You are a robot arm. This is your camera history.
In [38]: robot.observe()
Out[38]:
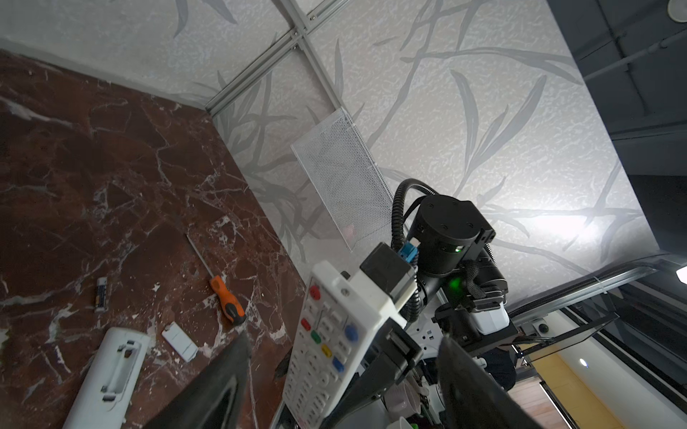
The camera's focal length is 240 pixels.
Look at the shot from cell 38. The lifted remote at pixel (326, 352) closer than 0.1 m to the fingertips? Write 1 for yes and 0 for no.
1

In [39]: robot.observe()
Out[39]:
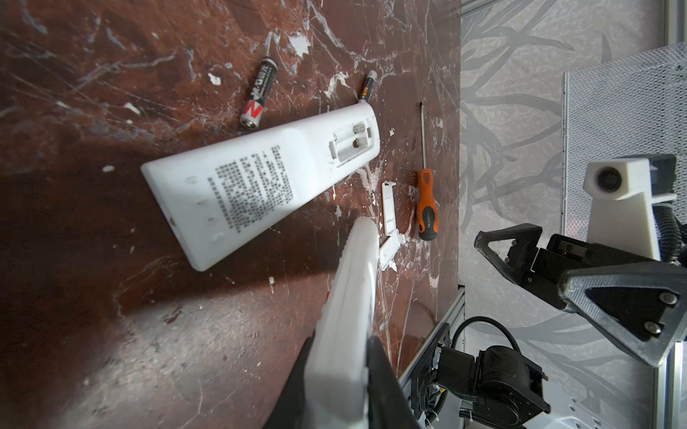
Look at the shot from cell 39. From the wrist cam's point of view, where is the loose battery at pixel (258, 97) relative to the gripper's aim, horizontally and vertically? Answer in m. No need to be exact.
left: 0.05 m, then up: 0.08 m

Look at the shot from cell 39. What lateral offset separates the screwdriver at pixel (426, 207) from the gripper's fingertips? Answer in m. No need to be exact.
right: 0.13 m

